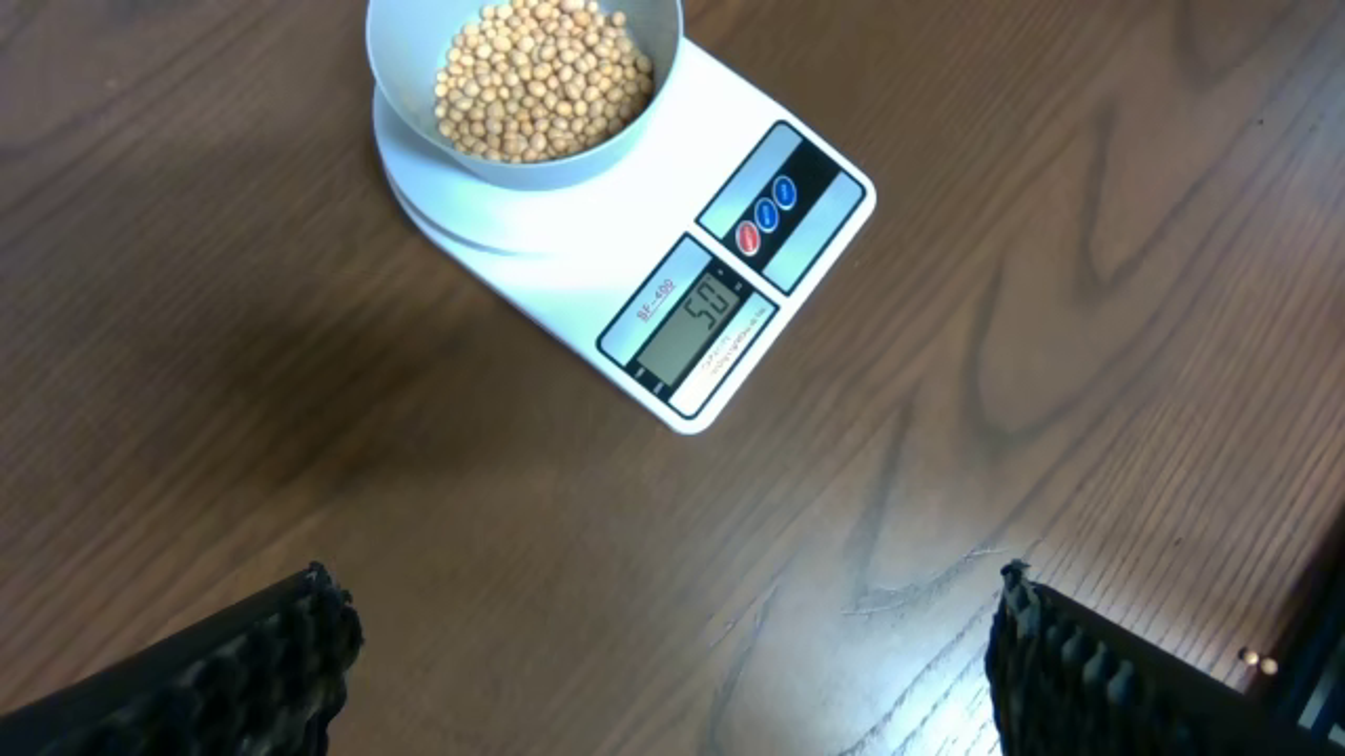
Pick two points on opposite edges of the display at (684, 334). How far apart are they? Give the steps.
Actual size ≈ 5.2 cm
Opposite edges: (654, 373), (724, 284)
Apparent size = √((724 − 654)² + (373 − 284)²) = 113 px
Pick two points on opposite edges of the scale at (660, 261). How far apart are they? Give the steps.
Actual size ≈ 15.2 cm
Opposite edges: (510, 301), (703, 51)
Apparent size = √((703 − 510)² + (301 − 51)²) = 316 px
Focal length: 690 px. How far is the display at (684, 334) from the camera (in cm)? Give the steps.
Depth = focal length × actual size / apparent size = 690 × 5.2 / 113 = 31.8 cm
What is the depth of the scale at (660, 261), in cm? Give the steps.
Depth = focal length × actual size / apparent size = 690 × 15.2 / 316 = 33.2 cm
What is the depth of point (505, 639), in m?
0.294
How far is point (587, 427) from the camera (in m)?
0.313
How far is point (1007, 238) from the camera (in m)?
0.340
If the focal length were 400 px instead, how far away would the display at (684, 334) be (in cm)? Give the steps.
Depth = focal length × actual size / apparent size = 400 × 5.2 / 113 = 18.4 cm
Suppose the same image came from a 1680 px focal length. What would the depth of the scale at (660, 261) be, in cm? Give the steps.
Depth = focal length × actual size / apparent size = 1680 × 15.2 / 316 = 80.8 cm
